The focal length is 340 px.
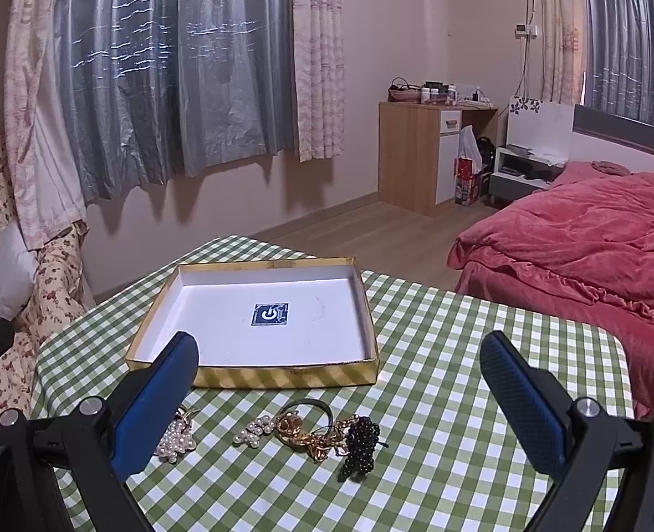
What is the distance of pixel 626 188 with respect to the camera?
3.555 feet

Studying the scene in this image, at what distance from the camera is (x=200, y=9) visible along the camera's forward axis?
110.8 cm

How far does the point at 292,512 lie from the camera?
23.1cm

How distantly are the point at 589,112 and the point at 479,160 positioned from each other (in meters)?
0.948

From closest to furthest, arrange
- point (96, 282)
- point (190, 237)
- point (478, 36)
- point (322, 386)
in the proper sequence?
1. point (322, 386)
2. point (96, 282)
3. point (190, 237)
4. point (478, 36)

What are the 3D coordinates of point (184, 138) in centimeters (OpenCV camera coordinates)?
(-60.7, -53.0, 128.3)

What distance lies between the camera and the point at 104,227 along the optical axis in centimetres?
128.1

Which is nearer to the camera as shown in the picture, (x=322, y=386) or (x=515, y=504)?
(x=515, y=504)

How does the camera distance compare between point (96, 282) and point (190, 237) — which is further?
point (190, 237)

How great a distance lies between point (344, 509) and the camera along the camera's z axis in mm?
233

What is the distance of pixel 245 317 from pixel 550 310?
0.626 m

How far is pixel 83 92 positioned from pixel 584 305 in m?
1.765

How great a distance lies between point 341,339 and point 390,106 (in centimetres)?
203.1

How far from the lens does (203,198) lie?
5.154 feet

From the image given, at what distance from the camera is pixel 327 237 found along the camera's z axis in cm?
194.5

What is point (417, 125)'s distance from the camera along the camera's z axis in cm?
196.9

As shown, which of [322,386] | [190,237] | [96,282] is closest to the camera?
[322,386]

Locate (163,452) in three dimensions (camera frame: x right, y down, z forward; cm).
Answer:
(-15.9, 18.3, 26.8)

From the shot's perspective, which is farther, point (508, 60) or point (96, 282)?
point (508, 60)

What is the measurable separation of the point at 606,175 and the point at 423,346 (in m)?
2.058

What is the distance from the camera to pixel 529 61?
1927mm

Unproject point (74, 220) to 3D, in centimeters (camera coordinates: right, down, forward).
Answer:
(-79.5, -12.6, 84.9)

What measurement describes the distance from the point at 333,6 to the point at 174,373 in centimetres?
182.7
